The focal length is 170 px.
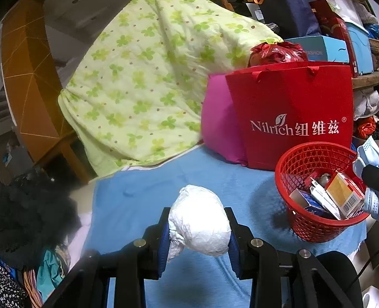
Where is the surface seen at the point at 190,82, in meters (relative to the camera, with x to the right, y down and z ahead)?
(0.003, -0.430, 0.932)

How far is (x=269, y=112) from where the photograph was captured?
369mm

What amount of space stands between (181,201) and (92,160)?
50.14 inches

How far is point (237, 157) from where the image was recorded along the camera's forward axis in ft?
1.970

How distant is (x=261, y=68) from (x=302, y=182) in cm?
34.6

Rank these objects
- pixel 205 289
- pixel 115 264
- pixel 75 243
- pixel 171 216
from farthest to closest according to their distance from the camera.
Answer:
pixel 75 243, pixel 205 289, pixel 171 216, pixel 115 264

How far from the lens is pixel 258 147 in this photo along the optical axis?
476mm

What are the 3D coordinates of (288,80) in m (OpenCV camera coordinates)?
(0.207, -0.164, 0.282)

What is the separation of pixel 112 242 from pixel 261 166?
598 millimetres

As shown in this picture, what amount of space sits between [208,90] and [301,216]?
677 millimetres

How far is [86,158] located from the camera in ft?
3.611

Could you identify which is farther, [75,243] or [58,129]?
[58,129]

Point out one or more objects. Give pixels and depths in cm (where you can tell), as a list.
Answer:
- blue cloth (147, 198): 65.9 cm
- red basket (316, 222): 17.6 cm
- blue mask (370, 160)
- green quilt (147, 73): 101.6 cm
- red bag (292, 114): 32.6 cm
- crumpled white wad (199, 227): 8.5 cm

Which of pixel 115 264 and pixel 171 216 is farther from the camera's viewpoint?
pixel 171 216

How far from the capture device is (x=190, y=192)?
112mm

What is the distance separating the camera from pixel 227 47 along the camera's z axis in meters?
0.640

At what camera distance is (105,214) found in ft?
2.200

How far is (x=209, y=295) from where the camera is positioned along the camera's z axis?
24.1cm
